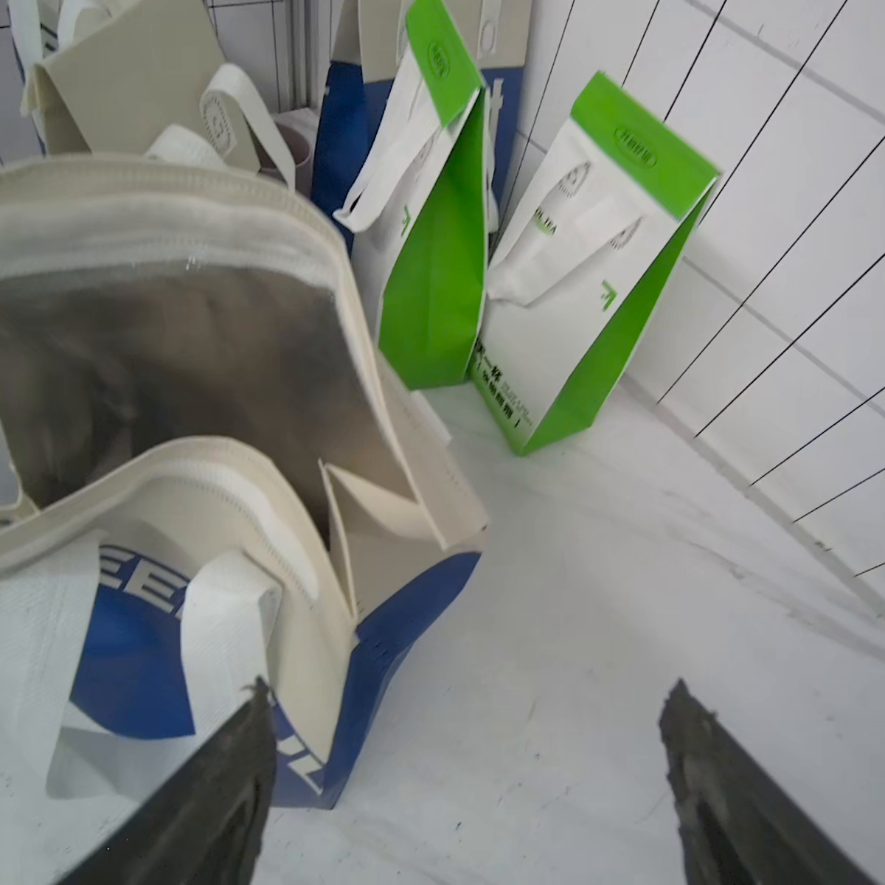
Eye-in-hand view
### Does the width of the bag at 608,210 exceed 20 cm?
No

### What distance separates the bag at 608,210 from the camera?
The bag at 608,210 sits about 33 cm away.

